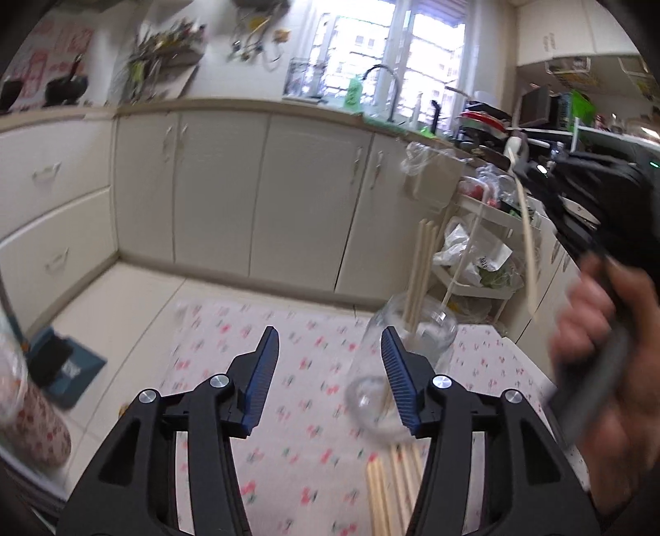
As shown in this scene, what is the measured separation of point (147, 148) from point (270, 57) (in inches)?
34.08

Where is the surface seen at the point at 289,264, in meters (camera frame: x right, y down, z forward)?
(-0.161, -0.015, 1.046)

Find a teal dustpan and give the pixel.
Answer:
(62, 366)

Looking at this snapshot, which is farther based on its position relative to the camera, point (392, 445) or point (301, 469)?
point (392, 445)

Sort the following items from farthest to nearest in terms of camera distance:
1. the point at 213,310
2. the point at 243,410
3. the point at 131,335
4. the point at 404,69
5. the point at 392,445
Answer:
the point at 404,69 > the point at 131,335 > the point at 213,310 > the point at 392,445 > the point at 243,410

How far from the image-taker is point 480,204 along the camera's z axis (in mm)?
686

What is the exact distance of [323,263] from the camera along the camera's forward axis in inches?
41.10

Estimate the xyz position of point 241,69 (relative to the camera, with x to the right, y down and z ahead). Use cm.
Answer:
(-49.9, -114.3, 106.7)

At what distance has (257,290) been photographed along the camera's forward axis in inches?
43.46

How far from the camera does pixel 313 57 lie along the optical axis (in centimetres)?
112.0

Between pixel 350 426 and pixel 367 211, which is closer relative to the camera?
pixel 350 426

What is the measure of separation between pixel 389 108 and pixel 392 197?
69.5cm

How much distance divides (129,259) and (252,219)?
73.5cm

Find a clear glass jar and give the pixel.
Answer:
(406,342)

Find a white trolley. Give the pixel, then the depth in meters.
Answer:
[495,215], 0.676 meters

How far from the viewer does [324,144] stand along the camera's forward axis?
0.826 meters

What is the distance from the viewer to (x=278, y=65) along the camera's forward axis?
1.082 m

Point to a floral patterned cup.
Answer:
(28,416)

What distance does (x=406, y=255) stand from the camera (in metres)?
1.015

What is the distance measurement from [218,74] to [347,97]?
788 mm

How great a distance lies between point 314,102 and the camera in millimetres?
1206

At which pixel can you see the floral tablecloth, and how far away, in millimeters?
(298, 354), 284 millimeters
